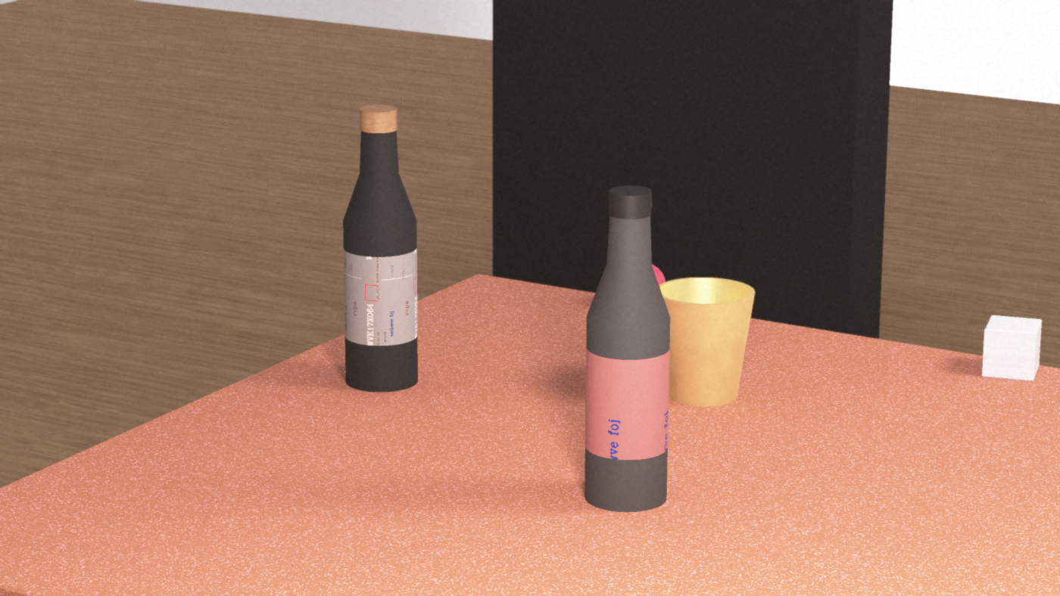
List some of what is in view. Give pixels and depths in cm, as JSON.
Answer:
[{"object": "bottle", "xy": [628, 367], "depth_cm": 185.4}]

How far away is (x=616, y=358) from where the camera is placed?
185.4cm

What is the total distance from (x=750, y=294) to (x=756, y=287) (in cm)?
250.9

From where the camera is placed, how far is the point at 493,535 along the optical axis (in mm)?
1840

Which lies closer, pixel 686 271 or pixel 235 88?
pixel 686 271

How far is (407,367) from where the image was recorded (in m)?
2.152

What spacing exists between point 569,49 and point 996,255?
1.098 metres

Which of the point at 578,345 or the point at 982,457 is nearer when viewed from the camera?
the point at 982,457

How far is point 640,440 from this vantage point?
187.1 cm

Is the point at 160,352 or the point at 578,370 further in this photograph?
the point at 160,352

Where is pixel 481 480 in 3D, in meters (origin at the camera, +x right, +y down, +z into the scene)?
(-0.036, 0.136, 1.947)

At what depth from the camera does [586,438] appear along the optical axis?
1.895 m

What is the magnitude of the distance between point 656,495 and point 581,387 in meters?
0.282

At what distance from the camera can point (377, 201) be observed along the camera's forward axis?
210.9 cm

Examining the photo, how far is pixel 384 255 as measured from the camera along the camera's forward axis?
2.114m

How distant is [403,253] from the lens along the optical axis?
2.122m

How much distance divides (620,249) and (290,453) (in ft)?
1.083

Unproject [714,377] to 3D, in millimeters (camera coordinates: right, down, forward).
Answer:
(148, 64, 2106)
